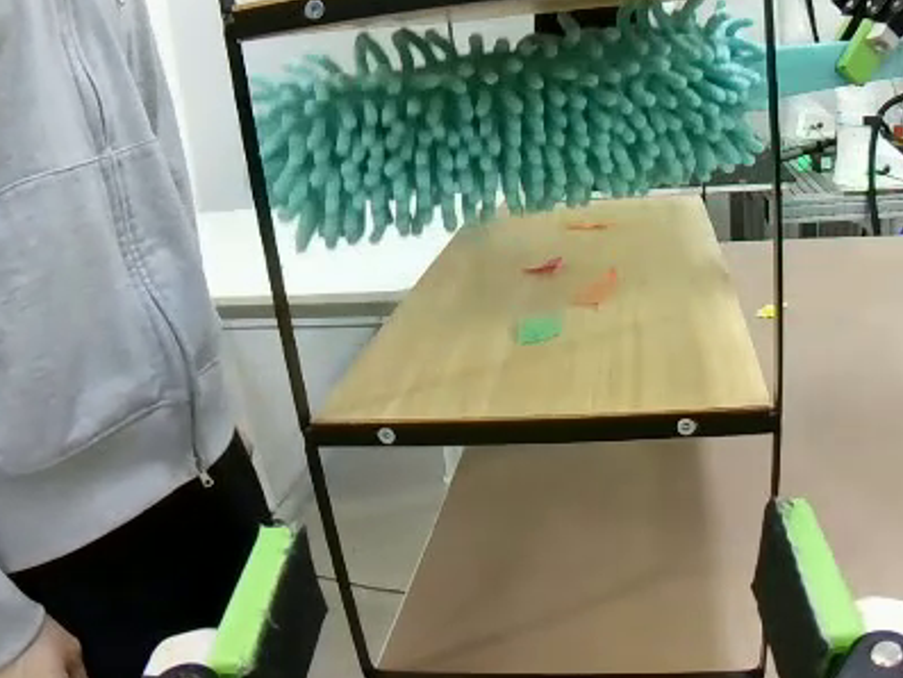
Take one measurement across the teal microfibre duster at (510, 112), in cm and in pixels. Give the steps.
Actual size ~ 8.3 cm
Endpoints: (501, 40), (524, 209)
Size in the image = sqrt((524 - 501)**2 + (209 - 40)**2) = 171 px
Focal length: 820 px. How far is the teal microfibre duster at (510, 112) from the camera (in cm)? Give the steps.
Depth = focal length * actual size / size in the image = 820 * 8.3 / 171 = 39.8 cm
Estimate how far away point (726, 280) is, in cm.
46.1
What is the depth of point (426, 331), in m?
0.44
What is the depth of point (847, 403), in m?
0.62
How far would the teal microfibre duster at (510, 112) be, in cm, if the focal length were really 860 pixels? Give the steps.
Depth = focal length * actual size / size in the image = 860 * 8.3 / 171 = 41.7 cm
